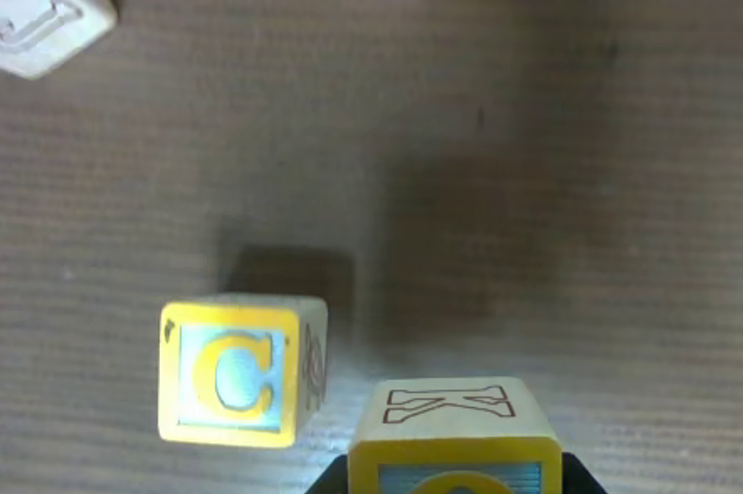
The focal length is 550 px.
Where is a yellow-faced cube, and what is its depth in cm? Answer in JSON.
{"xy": [453, 462], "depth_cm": 7.5}
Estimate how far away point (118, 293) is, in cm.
14.5
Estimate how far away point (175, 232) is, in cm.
14.4
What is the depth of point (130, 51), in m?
0.140
